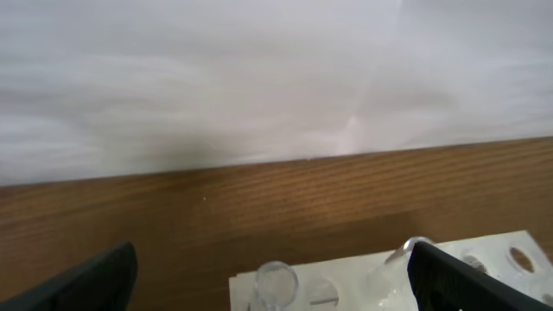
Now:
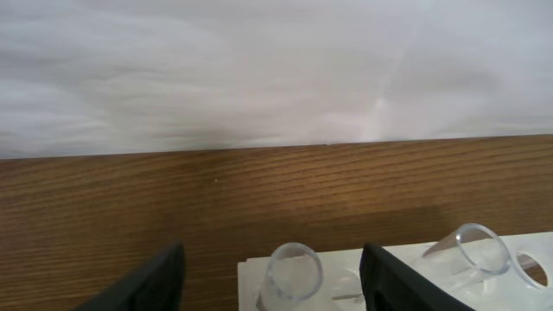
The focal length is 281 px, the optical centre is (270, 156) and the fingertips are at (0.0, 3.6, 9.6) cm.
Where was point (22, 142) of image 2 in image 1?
[18, 170]
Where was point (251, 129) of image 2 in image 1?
[235, 148]
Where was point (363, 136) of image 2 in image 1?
[339, 149]
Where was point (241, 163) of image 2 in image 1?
[228, 181]
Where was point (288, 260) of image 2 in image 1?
[272, 274]
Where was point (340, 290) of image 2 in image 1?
[318, 296]
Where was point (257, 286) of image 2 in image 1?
[247, 298]
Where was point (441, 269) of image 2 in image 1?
[400, 273]
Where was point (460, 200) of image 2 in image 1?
[428, 206]
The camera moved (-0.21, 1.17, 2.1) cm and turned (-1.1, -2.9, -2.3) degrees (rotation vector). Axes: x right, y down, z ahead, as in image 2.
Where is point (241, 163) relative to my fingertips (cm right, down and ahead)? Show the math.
Same point in image 1: (228, 181)
Lens distortion: small
With the camera's turn undone = (228, 181) rotated by (1.1, 2.9, 2.3) degrees = (242, 174)
Shift in y = 174 - 163 = 11 px
Pixels from centre = 174 - 156 = 18 px
Depth = (focal length * move down - pixels from centre * move ahead) / shift = (281 * 1.17 - 18 * 2.1) / 11 = (328.77 - 37.8) / 11 = 290.97 / 11 = 26.5 cm
Right of the camera = (x - centre x) * depth / focal length = (241 - 270) * 26.5 / 281 = -2.7 cm
Down from the camera = (y - centre y) * depth / focal length = (163 - 156) * 26.5 / 281 = 0.7 cm
Offset = (right, down, depth) - fingertips = (-2.7, 0.7, 26.5) - (0.0, 3.6, 9.6) = (-2.7, -2.9, 16.9) cm
Would the fingertips close on that exact spot? no
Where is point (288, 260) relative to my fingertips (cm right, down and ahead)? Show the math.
Same point in image 1: (272, 274)
Lens distortion: small
With the camera's turn undone = (272, 274) rotated by (1.1, 2.9, 2.3) degrees = (282, 268)
Shift in y = 268 - 260 = 8 px, too small to triangulate
Estimated depth: about 11.2 cm
Right of the camera = (x - centre x) * depth / focal length = (288 - 270) * 11.2 / 281 = 0.7 cm
Down from the camera = (y - centre y) * depth / focal length = (260 - 156) * 11.2 / 281 = 4.1 cm
Offset = (right, down, depth) - fingertips = (0.7, 4.1, 11.2) - (0.0, 3.6, 9.6) = (0.7, 0.5, 1.6) cm
Would the fingertips close on that exact spot? maybe
